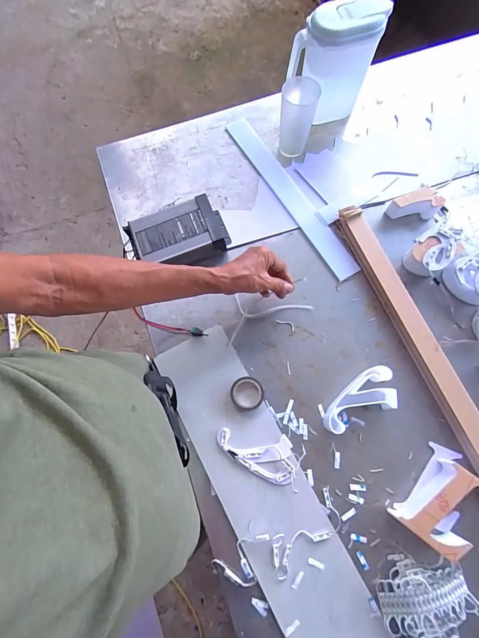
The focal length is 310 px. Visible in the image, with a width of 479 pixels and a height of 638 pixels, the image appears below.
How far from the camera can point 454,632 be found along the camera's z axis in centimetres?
43.0

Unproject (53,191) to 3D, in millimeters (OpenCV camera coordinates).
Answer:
(-975, -672, 1620)

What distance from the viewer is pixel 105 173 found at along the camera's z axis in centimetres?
69.4

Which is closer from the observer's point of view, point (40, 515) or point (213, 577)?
point (40, 515)

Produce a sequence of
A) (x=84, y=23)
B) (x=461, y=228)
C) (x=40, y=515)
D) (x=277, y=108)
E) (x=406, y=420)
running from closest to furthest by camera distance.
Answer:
(x=40, y=515) → (x=406, y=420) → (x=461, y=228) → (x=277, y=108) → (x=84, y=23)

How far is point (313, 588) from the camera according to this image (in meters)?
0.46

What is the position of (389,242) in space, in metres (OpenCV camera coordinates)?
(0.314, -0.160, 0.645)

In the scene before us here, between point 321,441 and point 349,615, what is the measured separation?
0.24 m

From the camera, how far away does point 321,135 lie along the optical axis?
722mm

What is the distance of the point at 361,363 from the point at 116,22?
249.0 centimetres

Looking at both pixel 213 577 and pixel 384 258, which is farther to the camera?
pixel 213 577

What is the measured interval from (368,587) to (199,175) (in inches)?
31.61

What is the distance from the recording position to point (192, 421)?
0.54 m

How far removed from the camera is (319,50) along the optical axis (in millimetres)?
599

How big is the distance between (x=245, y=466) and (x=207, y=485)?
0.07m

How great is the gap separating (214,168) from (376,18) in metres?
0.39

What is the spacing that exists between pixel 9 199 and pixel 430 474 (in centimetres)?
198.3

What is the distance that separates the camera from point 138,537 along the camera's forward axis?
26.0 centimetres

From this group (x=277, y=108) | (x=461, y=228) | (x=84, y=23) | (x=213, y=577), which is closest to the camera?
(x=461, y=228)

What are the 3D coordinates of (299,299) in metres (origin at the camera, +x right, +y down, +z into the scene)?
(0.117, -0.038, 0.599)

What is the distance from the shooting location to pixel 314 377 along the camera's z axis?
1.831 feet

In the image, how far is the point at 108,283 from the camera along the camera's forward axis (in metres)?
0.40

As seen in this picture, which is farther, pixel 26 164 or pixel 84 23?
pixel 84 23
